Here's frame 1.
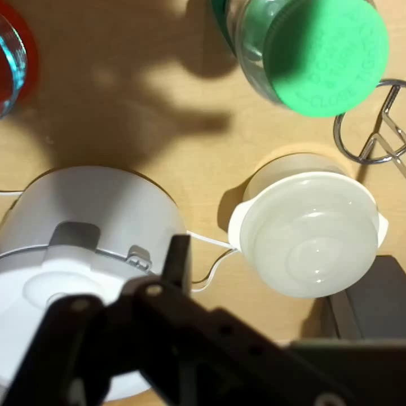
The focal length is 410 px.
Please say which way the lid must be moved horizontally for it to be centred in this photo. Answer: left
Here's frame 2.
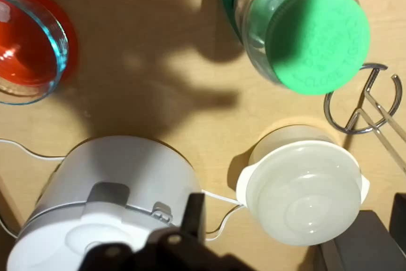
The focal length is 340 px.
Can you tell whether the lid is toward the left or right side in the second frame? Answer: right
